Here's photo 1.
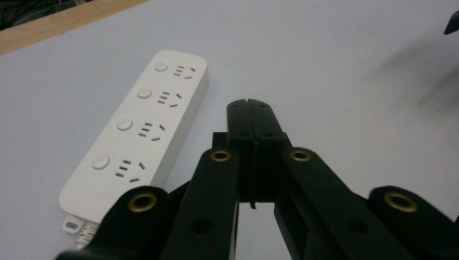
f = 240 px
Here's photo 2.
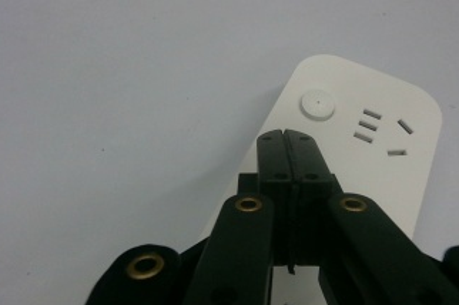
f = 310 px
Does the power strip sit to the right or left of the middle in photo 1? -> Left
